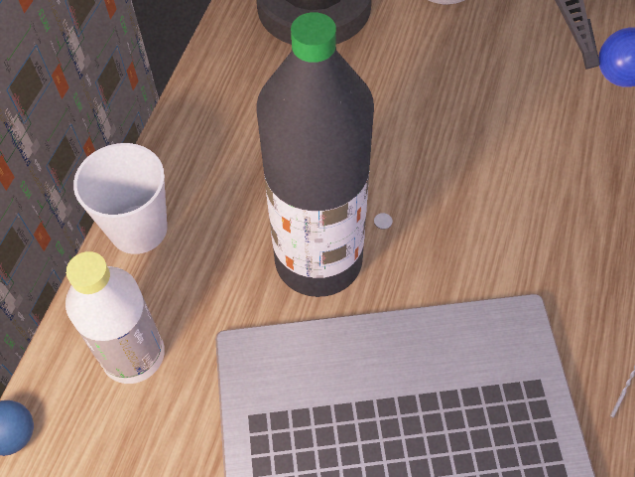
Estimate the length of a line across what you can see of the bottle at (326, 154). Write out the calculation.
Real size: about 8.3 cm
Edge pixels: (262, 154), (370, 154)
Apparent size = 370 - 262 = 108 px
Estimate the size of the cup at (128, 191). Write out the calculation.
Real size: about 10.5 cm
Edge pixels: (95, 152), (164, 235)
Apparent size = sqrt((164 - 95)^2 + (235 - 152)^2) = 108 px
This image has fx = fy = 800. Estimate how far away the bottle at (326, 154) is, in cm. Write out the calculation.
Depth = focal length * real size / apparent size = 800 * 8.3 / 108 = 61.5 cm
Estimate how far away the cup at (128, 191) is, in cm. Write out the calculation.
Depth = focal length * real size / apparent size = 800 * 10.5 / 108 = 77.8 cm
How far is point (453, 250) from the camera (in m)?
0.801
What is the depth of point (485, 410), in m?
0.705
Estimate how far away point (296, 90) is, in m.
0.555
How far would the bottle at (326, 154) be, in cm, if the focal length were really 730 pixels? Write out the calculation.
Depth = focal length * real size / apparent size = 730 * 8.3 / 108 = 56.1 cm
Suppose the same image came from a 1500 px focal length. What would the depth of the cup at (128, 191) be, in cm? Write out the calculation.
Depth = focal length * real size / apparent size = 1500 * 10.5 / 108 = 145.8 cm
